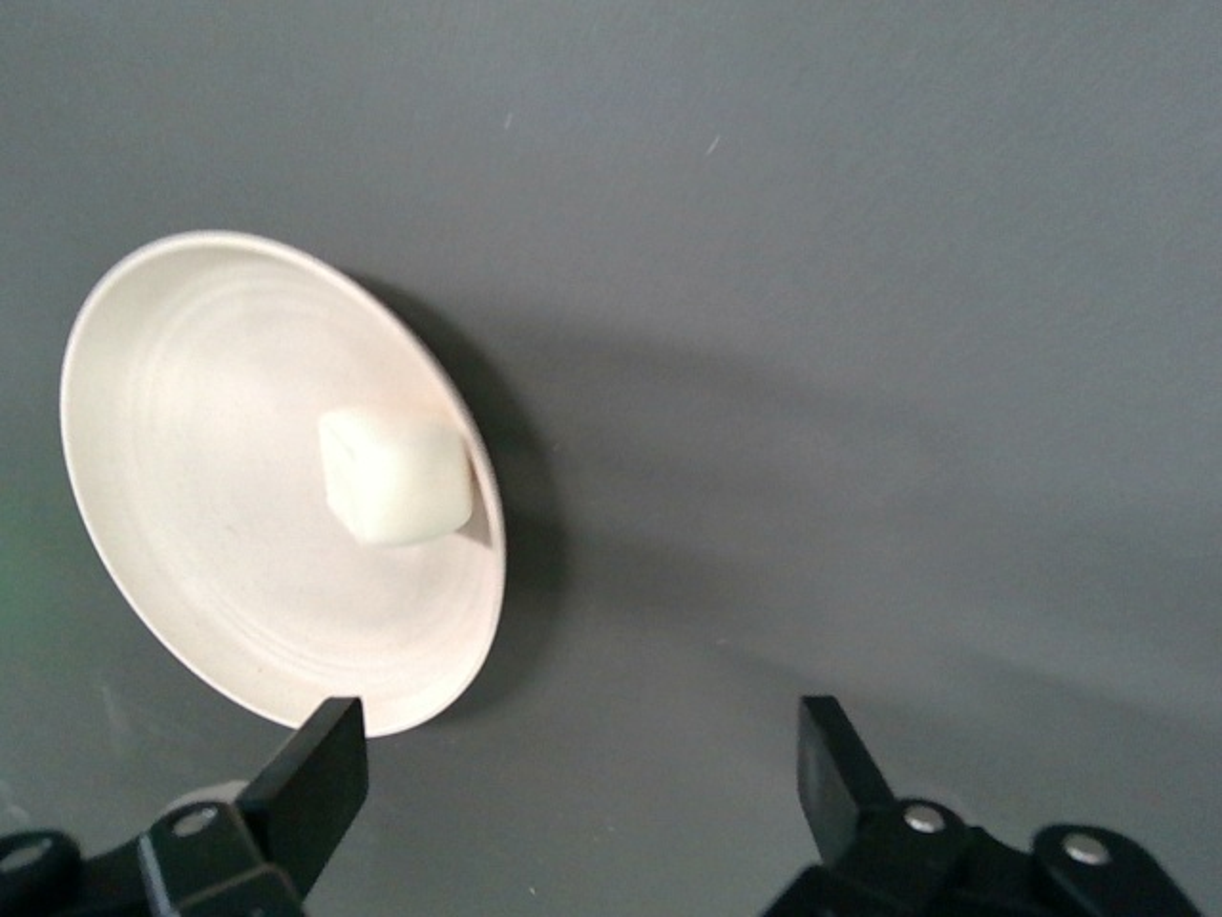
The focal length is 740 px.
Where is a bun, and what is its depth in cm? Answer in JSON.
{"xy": [396, 480], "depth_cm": 24.2}
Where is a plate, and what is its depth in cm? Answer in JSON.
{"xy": [182, 392], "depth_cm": 29.4}
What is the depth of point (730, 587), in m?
0.255
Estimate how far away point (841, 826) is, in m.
0.118
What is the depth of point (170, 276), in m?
0.262
